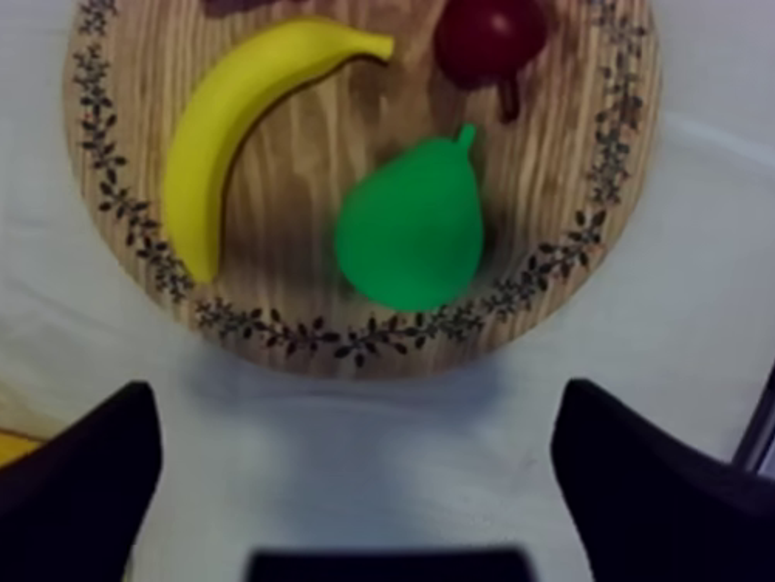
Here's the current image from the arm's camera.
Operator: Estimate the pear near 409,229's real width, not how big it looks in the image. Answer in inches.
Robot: 2.8
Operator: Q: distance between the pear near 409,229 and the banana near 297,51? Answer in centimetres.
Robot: 10.8
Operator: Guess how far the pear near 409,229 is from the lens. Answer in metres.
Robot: 0.272
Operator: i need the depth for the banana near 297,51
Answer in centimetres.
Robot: 28.5
